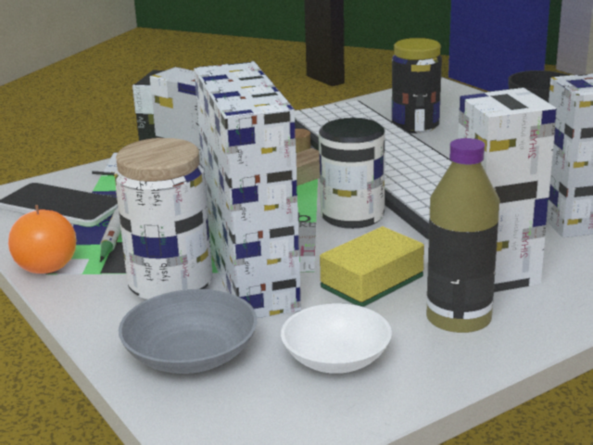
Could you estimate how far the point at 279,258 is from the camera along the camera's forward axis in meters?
0.894

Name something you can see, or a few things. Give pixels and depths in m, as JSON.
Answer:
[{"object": "marker", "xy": [110, 235], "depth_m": 1.053}, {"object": "bowl", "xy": [335, 336], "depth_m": 0.874}]

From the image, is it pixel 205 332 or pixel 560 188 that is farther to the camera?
pixel 560 188

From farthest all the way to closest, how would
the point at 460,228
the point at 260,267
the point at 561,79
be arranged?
the point at 561,79, the point at 260,267, the point at 460,228

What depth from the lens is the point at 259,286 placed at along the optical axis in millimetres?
901

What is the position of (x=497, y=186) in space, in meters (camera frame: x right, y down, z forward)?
(0.188, -0.033, 0.895)

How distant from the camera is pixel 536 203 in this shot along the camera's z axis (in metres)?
0.915

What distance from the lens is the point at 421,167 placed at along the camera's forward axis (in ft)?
3.932

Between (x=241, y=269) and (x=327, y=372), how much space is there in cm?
13.6

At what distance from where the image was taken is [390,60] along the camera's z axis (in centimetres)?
438.1

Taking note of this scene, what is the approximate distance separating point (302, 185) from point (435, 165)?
0.170 meters

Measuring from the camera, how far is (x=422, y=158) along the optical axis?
1.226m

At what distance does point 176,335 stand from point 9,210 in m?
0.380

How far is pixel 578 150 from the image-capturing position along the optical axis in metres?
1.005

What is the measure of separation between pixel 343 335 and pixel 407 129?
542 mm

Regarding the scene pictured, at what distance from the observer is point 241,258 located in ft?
2.898

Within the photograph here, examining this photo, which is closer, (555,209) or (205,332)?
(205,332)

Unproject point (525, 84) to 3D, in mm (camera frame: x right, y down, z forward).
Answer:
(304, -182, 1266)
